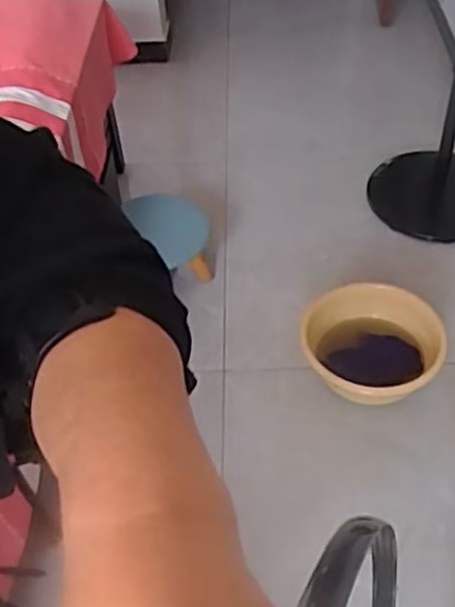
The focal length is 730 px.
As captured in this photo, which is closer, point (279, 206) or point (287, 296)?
point (287, 296)

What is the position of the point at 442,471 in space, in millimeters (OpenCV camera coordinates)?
(419, 326, 1416)

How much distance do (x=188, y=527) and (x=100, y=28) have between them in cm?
181.0

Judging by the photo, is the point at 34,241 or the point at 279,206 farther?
the point at 279,206

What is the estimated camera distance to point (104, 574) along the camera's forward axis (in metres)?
0.187

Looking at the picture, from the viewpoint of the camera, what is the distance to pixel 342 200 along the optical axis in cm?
201.7

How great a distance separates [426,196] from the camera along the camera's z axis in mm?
2013

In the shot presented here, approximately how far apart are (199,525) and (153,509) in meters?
0.014

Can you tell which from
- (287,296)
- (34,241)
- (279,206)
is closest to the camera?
(34,241)

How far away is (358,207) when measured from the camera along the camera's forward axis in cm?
198.0

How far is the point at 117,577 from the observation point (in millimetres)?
185

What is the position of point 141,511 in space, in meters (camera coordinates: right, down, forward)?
(-0.023, 0.056, 0.198)

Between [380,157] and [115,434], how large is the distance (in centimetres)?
198.5

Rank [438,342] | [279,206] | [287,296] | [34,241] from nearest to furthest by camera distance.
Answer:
[34,241], [438,342], [287,296], [279,206]

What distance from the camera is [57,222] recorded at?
28.3cm

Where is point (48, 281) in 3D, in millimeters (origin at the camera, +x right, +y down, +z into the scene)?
(-64, -8, 263)

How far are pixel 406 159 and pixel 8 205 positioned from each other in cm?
192.4

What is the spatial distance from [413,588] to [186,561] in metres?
1.242

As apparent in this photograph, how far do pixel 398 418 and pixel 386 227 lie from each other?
597mm

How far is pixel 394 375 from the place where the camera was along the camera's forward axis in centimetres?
160.6

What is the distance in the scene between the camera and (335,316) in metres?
1.649

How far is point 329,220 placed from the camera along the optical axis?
1.973 m

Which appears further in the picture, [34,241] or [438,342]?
[438,342]
